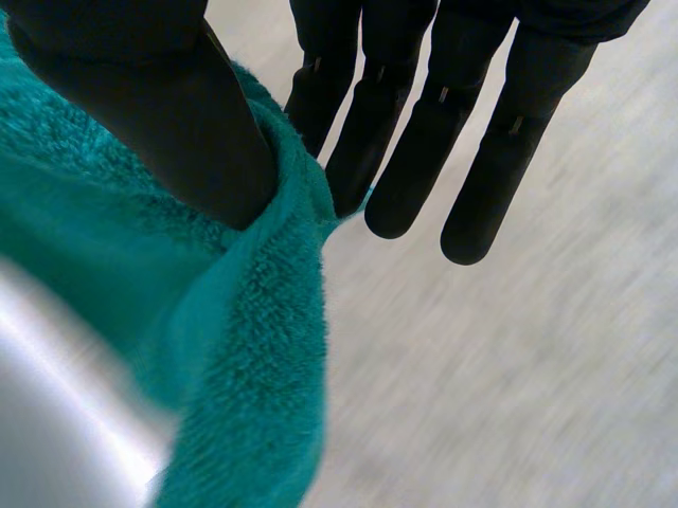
(1) How far away does the spot at pixel (621,405) sit from the point where this was shot (centimeters)? Round it. Leave out the unit.
Solution: 50
(2) Say the depth of the spot at pixel (338,398). Answer in centimeters. Round it. Leave out the unit.
Solution: 50
(3) Checking: how far is the spot at pixel (582,419) from the spot at pixel (338,398) (centimeters)? Round it. Leave out the unit.
Solution: 30
